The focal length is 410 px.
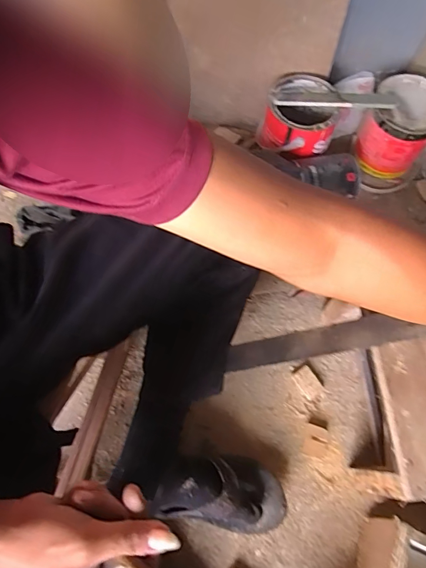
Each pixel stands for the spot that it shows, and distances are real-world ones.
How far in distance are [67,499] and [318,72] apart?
89.4cm

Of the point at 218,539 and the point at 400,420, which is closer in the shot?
the point at 400,420

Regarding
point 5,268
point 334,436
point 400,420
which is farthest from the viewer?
point 334,436

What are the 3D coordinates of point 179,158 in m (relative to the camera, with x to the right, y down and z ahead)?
(-0.019, -0.071, 0.235)

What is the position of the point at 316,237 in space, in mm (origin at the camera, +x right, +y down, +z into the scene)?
(69, -31, 278)

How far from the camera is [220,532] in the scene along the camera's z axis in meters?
0.664

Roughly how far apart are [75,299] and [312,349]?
32.1 centimetres

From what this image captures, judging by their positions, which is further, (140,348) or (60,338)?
(140,348)

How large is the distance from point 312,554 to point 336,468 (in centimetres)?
13.7

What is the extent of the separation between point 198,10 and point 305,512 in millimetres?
932

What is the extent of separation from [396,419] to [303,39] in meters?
0.732

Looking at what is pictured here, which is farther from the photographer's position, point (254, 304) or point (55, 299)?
point (254, 304)

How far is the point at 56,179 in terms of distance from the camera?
0.233m

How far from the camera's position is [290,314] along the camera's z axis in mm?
819

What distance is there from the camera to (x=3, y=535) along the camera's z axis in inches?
11.41

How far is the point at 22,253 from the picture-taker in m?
0.495

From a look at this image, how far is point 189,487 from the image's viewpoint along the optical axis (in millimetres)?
600

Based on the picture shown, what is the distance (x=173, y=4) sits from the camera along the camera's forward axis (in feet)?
2.585

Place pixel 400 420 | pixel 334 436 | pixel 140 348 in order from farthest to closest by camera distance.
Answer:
pixel 140 348, pixel 334 436, pixel 400 420

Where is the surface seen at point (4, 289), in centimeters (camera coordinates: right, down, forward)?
(-23.6, 0.6, 46.9)

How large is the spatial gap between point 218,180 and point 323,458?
622 millimetres

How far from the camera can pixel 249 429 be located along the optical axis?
28.95 inches

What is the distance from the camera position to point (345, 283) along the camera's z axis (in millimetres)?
308
